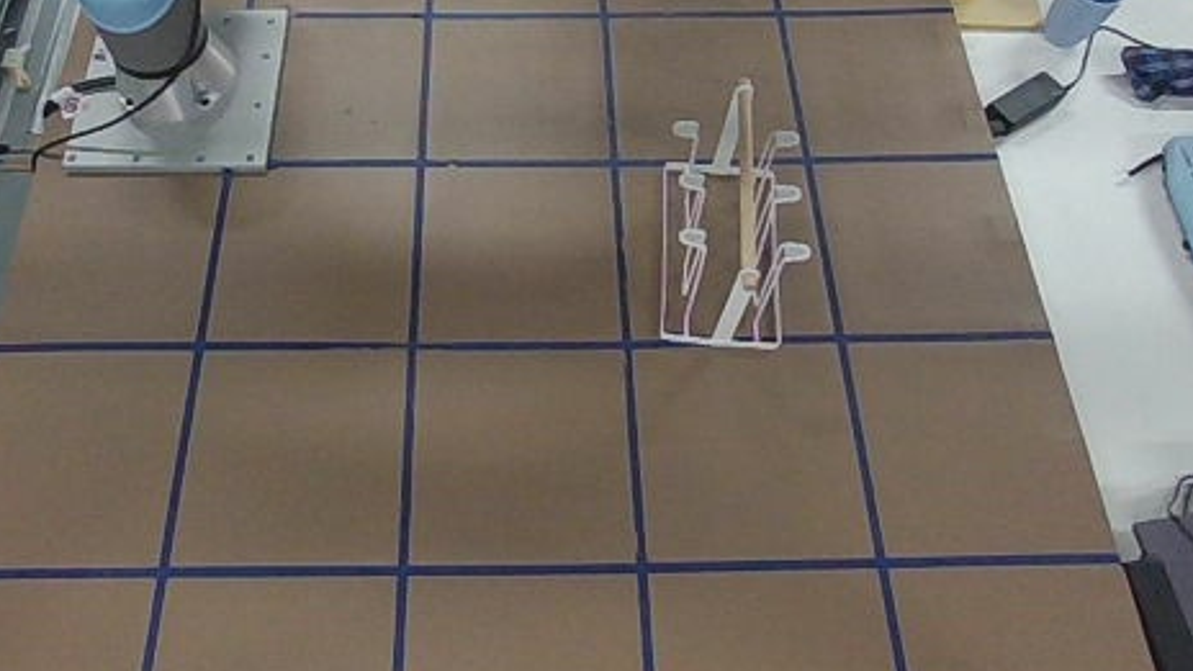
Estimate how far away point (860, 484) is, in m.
0.982
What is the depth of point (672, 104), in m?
1.224
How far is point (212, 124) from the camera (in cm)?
119.3
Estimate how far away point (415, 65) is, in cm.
126.0
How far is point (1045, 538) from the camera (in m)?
0.953
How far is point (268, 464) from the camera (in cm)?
100.2
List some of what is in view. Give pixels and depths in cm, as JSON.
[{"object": "blue plaid pencil case", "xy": [1153, 70], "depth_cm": 130.4}, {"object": "black power adapter", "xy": [1045, 91], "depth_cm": 130.1}, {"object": "white wire cup rack", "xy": [716, 263], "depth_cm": 110.5}]
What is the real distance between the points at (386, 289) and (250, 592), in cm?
34.7
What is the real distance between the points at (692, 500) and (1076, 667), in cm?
37.9
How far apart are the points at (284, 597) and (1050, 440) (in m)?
0.808
